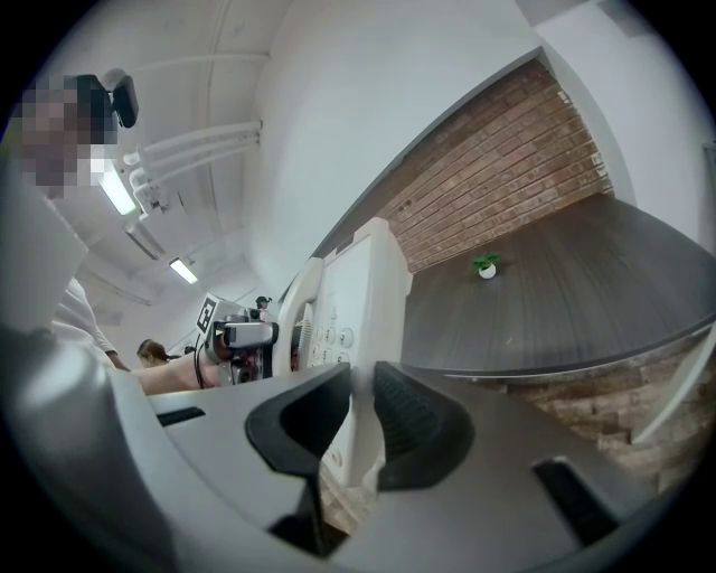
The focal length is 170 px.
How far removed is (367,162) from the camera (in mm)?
870

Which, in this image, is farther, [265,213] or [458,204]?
[265,213]

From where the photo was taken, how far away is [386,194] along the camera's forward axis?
1060 mm

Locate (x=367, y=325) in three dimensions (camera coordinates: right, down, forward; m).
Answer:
(0.003, 0.030, 0.113)

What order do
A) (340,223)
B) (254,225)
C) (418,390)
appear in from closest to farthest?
(418,390), (340,223), (254,225)

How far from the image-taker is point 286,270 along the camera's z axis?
254.2 cm

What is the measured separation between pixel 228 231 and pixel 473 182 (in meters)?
3.853

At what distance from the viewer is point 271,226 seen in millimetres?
2093

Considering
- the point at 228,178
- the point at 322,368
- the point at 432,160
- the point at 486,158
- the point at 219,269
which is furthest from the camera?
the point at 219,269

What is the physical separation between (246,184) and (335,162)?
1.827m

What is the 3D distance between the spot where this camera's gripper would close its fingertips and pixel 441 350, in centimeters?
43.3

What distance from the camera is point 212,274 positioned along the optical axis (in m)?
3.417

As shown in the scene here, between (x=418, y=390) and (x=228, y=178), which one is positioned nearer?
(x=418, y=390)

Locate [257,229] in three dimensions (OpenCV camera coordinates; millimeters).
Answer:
(-1762, -866, 2467)

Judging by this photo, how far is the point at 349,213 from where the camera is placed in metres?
1.251

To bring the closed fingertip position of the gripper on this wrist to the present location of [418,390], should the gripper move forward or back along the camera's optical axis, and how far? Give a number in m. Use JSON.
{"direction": "back", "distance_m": 0.040}

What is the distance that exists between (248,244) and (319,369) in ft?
13.742

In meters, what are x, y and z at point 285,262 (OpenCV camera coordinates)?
(-1.177, -0.296, 2.397)

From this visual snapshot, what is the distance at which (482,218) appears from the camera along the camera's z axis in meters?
0.779

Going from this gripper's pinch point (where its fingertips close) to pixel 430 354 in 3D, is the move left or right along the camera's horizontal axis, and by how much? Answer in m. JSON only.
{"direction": "right", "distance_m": 0.204}

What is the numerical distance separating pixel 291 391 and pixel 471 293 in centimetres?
65.9

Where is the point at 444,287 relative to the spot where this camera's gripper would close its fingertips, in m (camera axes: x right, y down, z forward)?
(0.389, -0.029, 0.644)

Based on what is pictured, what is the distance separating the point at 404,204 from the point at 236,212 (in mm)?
3008

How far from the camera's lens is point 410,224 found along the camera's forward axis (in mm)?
1083

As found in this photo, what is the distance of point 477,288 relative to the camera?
56.4 centimetres

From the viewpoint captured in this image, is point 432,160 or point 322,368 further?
point 432,160

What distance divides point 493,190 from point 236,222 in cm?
378.0
